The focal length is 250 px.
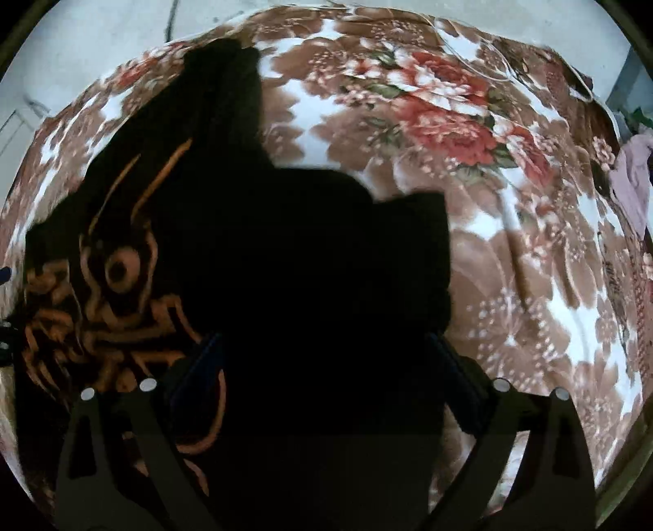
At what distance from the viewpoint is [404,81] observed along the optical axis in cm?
29.9

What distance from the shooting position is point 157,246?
16.2cm

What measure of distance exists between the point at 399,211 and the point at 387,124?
0.571 ft

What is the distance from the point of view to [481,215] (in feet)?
0.702

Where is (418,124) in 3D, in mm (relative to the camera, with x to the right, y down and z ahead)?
(116, -176, 266)

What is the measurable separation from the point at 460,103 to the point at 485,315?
323mm

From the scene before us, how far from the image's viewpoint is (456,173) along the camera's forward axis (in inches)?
9.24

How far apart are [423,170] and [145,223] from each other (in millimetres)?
270

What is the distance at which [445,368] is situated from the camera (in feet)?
0.288

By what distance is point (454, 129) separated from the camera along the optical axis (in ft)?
0.868

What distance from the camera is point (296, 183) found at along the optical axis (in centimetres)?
17.5

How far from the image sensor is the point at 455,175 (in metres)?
0.234

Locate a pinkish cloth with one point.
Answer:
[631,180]

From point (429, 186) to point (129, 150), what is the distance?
0.355 m

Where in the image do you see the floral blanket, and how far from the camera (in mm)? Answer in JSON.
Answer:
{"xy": [510, 204], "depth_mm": 216}

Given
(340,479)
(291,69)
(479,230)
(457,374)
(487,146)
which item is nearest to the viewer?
(457,374)

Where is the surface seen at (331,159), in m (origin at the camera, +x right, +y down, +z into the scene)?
(0.005, -0.104, 0.233)

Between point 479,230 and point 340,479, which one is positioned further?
point 479,230

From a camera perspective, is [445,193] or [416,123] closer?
[445,193]
